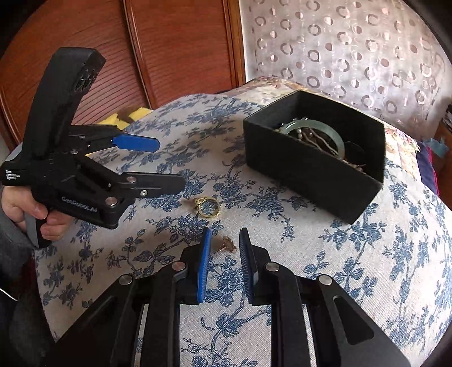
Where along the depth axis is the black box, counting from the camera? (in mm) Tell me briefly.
Approximately 114 millimetres.
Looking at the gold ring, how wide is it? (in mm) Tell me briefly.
About 22 millimetres.
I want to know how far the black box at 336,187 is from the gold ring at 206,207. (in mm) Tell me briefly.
About 114 millimetres.
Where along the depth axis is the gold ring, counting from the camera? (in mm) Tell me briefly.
159 millimetres from the camera.
